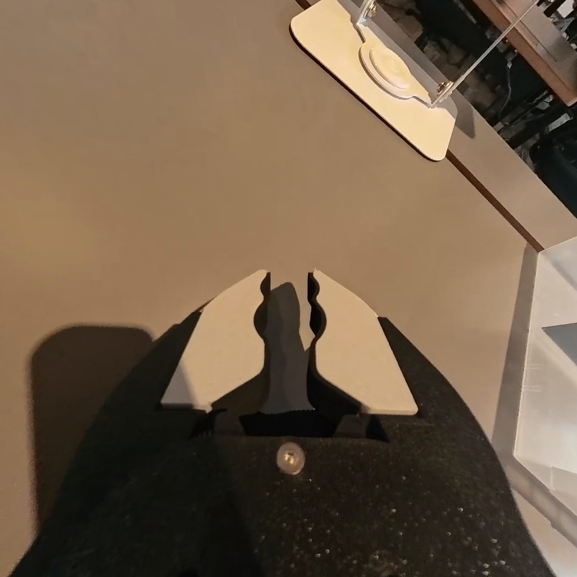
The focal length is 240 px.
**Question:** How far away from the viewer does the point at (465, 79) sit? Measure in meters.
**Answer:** 2.535 meters, roughly.

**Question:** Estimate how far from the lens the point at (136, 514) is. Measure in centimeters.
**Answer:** That's 4.2 centimeters.

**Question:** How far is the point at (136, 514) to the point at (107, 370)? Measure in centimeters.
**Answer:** My estimate is 9.4 centimeters.

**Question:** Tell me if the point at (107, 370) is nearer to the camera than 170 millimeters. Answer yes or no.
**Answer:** yes

